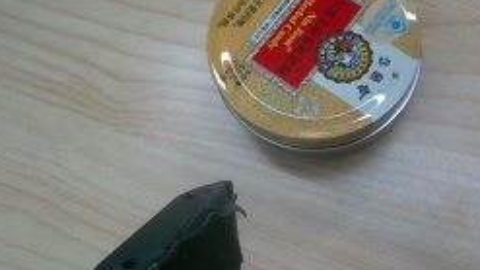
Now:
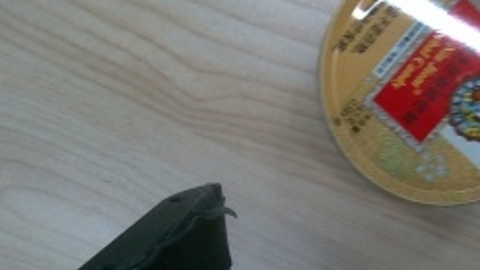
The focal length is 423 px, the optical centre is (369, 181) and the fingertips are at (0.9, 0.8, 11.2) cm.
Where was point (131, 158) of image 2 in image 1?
[55, 156]
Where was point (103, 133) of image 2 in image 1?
[34, 137]
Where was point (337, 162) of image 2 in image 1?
[242, 143]
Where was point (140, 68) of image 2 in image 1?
[74, 83]
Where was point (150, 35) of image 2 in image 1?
[85, 58]
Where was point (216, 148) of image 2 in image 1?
[134, 141]
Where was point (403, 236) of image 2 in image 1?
[308, 205]
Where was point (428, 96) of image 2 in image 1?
[298, 52]
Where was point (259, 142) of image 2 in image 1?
[172, 133]
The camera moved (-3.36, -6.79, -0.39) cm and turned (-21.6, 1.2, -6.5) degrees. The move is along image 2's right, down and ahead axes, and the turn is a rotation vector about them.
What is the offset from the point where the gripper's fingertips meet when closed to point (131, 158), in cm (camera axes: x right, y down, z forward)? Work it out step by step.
In image 1: (55, 156)
Lens distortion: small
Corrected for the turn = (55, 156) rotated by (21.6, -1.2, 6.5) degrees = (17, -61)
Shift in y = -61 − 158 = -219 px
Pixels from centre = -61 − 181 = -242 px
Depth = (focal length × move down − pixels from centre × move ahead) / shift = (423 × (-6.79) − (-242) × (-0.39)) / (-219) = (-2872.17 − 94.38) / (-219) = -2966.55 / (-219) = 13.5 cm
Right of the camera = (x − centre x) × depth / focal length = (131 − 369) × 13.5 / 423 = -7.6 cm
Down from the camera = (y − centre y) × depth / focal length = (158 − 181) × 13.5 / 423 = -0.7 cm
From the fingertips = (right, down, depth) − fingertips = (-7.6, -0.7, 13.5) − (0.9, 0.8, 11.2) = (-8.5, -1.5, 2.3) cm
Would the fingertips close on that exact spot? no
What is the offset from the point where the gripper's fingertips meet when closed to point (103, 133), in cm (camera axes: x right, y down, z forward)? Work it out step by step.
In image 1: (34, 137)
Lens distortion: small
Corrected for the turn = (34, 137) rotated by (21.6, -1.2, 6.5) degrees = (-12, -89)
Shift in y = -89 − 133 = -222 px
Pixels from centre = -89 − 181 = -270 px
Depth = (focal length × move down − pixels from centre × move ahead) / shift = (423 × (-6.79) − (-270) × (-0.39)) / (-222) = (-2872.17 − 105.3) / (-222) = -2977.47 / (-222) = 13.4 cm
Right of the camera = (x − centre x) × depth / focal length = (103 − 369) × 13.4 / 423 = -8.4 cm
Down from the camera = (y − centre y) × depth / focal length = (133 − 181) × 13.4 / 423 = -1.5 cm
From the fingertips = (right, down, depth) − fingertips = (-8.4, -1.5, 13.4) − (0.9, 0.8, 11.2) = (-9.3, -2.3, 2.2) cm
Would the fingertips close on that exact spot? no
